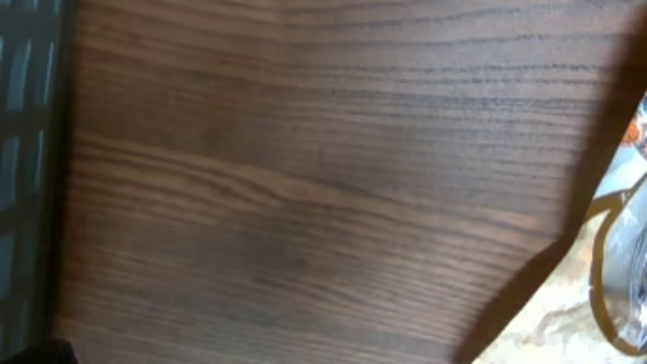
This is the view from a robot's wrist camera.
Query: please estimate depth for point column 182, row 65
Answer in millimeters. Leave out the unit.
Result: 303
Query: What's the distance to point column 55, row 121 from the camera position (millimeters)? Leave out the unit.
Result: 302
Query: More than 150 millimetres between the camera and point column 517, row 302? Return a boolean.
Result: true
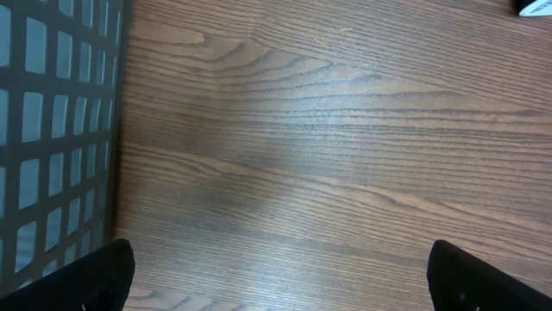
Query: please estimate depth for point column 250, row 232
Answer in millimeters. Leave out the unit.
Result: 312
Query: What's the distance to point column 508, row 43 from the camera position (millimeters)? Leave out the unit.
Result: 296
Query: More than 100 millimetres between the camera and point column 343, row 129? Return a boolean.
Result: true
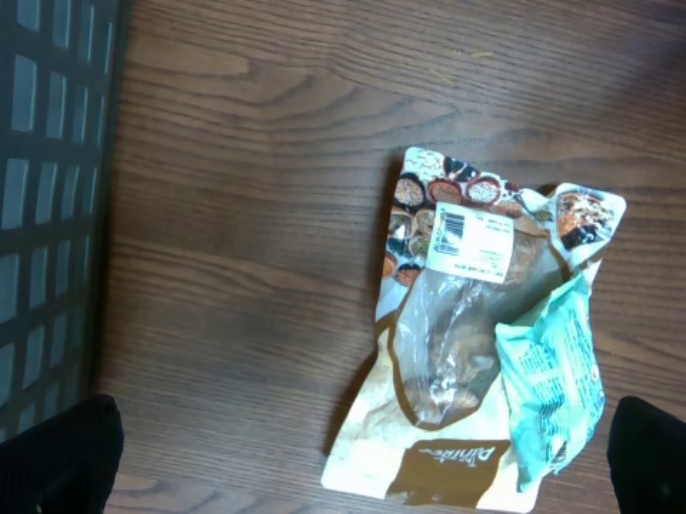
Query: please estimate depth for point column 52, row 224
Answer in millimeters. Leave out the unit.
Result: 219
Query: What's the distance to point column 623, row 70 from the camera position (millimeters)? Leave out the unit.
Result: 288
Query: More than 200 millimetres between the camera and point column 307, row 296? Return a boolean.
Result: true
